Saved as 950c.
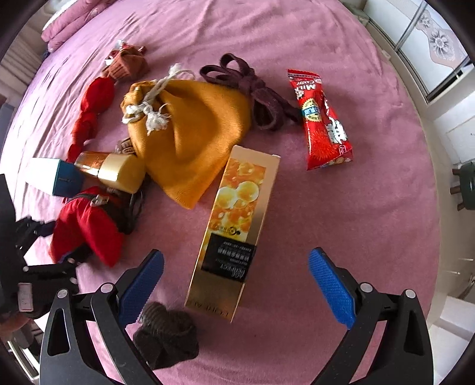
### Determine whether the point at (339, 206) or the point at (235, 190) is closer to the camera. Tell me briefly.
The point at (235, 190) sits closer.

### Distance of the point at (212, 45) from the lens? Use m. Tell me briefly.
I'd estimate 0.182 m.

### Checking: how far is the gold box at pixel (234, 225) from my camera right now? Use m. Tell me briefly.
Depth: 0.117 m.

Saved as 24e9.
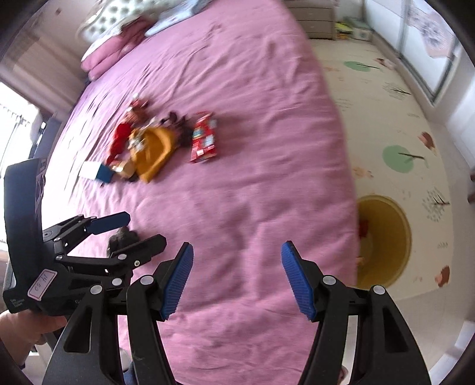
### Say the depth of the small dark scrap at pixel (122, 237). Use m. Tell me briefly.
That's 0.269 m.

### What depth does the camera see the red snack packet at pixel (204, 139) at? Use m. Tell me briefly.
It's 0.290 m away.

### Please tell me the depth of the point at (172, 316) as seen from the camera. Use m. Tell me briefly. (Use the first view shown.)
It's roughly 0.121 m from the lens.

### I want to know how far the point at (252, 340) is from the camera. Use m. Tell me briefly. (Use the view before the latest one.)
Estimated at 0.134 m.

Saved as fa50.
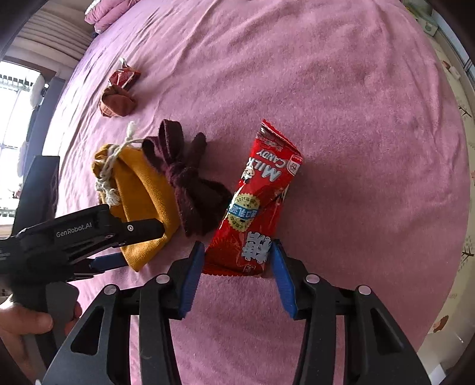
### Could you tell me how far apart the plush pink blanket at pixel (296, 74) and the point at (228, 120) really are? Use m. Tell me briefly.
I get 0.073 m.

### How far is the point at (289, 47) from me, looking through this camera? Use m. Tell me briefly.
The camera is 0.124 m from the point at (289, 47).

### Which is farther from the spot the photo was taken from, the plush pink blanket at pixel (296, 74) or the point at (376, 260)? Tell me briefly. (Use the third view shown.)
My answer is the plush pink blanket at pixel (296, 74).

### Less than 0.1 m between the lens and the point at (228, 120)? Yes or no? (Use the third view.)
No

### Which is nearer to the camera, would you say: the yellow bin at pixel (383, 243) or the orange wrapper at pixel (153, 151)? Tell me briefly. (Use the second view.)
The orange wrapper is in front.

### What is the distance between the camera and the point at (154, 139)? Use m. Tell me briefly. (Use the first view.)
The camera is 0.144 m from the point at (154, 139).

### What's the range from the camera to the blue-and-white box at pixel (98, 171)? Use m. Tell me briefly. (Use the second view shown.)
The blue-and-white box at pixel (98, 171) sits about 0.353 m away.

